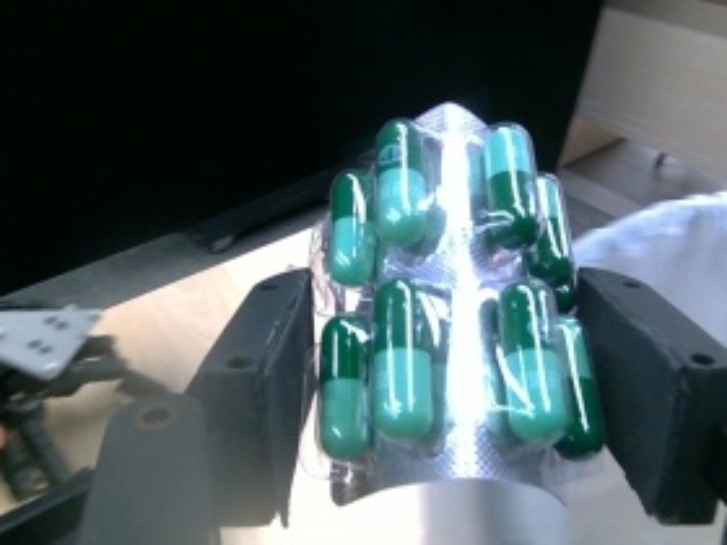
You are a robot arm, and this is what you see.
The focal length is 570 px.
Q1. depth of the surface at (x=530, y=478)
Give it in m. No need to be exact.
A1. 0.08

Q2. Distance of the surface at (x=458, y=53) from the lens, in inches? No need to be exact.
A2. 66

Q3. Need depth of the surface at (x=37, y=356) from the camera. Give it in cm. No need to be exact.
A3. 35

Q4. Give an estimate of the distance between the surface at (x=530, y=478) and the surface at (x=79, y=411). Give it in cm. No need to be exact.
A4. 48

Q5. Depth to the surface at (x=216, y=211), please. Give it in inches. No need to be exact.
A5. 64

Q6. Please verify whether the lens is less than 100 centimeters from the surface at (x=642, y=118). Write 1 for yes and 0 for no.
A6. 0

